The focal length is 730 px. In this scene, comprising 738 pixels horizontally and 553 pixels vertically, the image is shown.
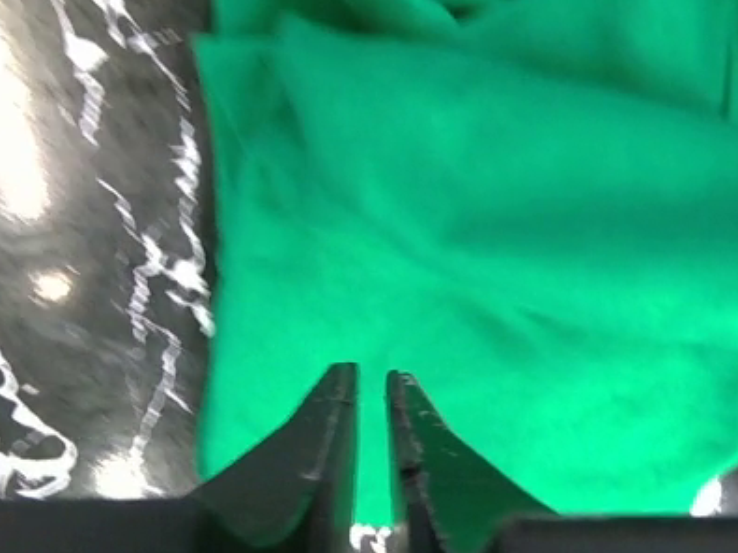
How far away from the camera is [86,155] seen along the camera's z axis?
7.93 inches

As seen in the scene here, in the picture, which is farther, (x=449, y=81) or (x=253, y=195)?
(x=253, y=195)

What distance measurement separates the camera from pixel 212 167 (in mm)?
211

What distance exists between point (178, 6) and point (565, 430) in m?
0.173

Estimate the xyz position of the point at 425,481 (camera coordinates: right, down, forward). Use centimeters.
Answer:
(0.7, 2.5, 8.8)

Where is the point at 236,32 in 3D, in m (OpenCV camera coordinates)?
(-0.033, -0.060, 0.182)

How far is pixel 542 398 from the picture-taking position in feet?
0.764

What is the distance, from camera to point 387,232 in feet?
0.530

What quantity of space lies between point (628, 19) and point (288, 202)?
4.13 inches

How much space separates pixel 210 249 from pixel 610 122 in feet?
0.394

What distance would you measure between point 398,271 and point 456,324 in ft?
0.086

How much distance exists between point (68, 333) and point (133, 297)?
0.076 ft

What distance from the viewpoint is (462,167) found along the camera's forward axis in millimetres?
165

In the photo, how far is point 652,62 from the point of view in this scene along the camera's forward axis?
20.5 cm

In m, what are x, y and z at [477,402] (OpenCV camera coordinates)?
(0.035, 0.041, 0.235)

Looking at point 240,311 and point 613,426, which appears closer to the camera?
point 240,311

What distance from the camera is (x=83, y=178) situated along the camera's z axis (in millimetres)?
204

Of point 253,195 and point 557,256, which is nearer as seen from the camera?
point 557,256

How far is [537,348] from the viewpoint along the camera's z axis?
0.224m

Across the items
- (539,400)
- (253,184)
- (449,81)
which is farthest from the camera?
(539,400)

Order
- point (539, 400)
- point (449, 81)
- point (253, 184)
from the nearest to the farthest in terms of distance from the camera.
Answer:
point (449, 81) < point (253, 184) < point (539, 400)

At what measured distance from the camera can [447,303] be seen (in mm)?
217

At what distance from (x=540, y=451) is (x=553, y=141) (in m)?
0.117
